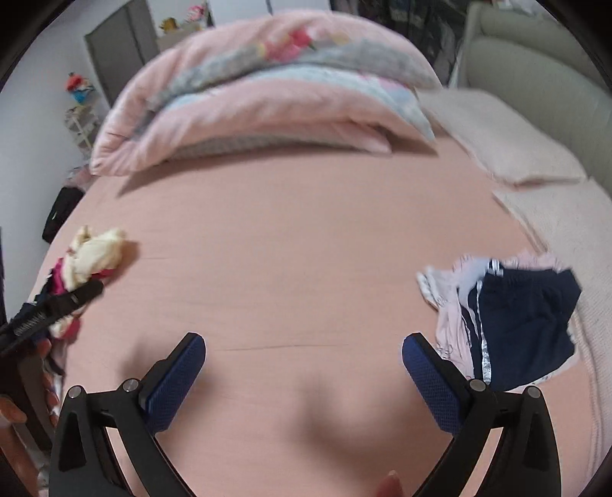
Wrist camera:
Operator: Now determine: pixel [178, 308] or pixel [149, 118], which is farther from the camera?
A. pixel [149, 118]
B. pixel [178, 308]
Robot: A
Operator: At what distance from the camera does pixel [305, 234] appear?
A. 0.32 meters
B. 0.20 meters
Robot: A
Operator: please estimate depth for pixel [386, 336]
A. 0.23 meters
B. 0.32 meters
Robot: A
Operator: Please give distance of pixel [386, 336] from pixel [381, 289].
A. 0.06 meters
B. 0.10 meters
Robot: A
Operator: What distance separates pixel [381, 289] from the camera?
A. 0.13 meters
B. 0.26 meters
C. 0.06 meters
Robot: B
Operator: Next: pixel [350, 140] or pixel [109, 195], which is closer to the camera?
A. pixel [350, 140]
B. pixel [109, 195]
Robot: A
